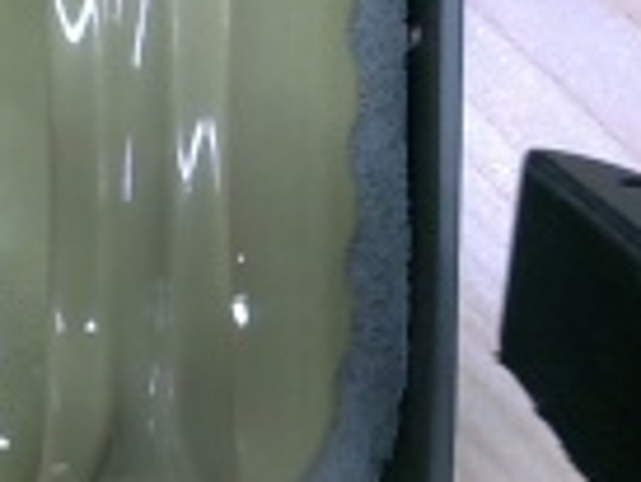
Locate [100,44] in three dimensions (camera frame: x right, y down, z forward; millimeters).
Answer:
(-21, -19, 96)

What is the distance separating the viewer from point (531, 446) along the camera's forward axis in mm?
194

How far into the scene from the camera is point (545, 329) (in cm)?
10.2

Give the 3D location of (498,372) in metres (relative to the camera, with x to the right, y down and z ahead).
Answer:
(0.030, 0.023, 0.191)

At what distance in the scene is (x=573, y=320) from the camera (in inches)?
3.84

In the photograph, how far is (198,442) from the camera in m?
0.10

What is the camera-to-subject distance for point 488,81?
0.592ft

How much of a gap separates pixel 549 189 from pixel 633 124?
9.3 cm

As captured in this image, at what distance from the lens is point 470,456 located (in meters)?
0.19

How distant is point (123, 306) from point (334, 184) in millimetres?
27

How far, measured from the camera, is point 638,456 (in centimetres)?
9.0

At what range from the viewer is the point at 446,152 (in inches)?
4.69

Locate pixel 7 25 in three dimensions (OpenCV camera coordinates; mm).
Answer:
(-32, -22, 101)

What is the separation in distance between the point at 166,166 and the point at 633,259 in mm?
41

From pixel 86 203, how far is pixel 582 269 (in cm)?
4.5

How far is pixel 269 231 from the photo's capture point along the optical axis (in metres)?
0.10

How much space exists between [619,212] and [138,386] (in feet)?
0.15
